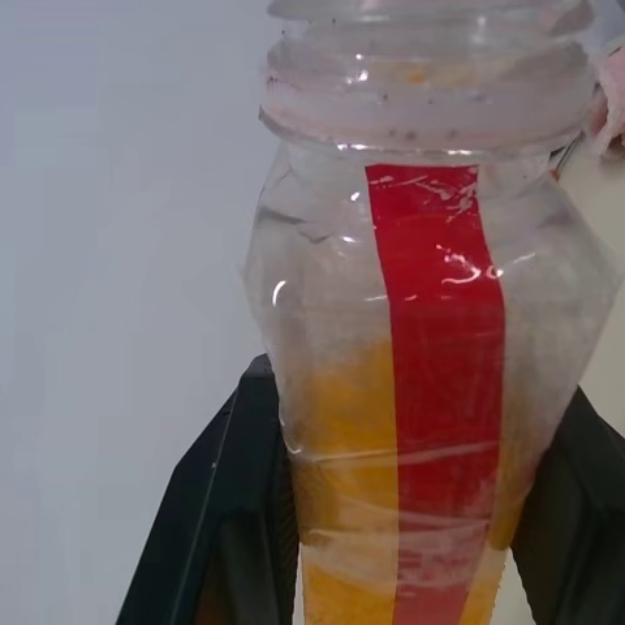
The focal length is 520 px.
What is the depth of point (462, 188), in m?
0.06
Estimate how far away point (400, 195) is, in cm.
6.3
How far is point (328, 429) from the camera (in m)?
0.06
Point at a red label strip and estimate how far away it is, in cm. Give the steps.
Location: (442, 276)
Endpoints: (395, 396), (502, 389)
Size in pixels = √((502 - 395)² + (396 - 389)²) = 107 px
Physical size ≈ 1.2 cm
Distance from the camera = focal length · physical size / size in pixels = 520 · 1.2 / 107 = 5.8 cm
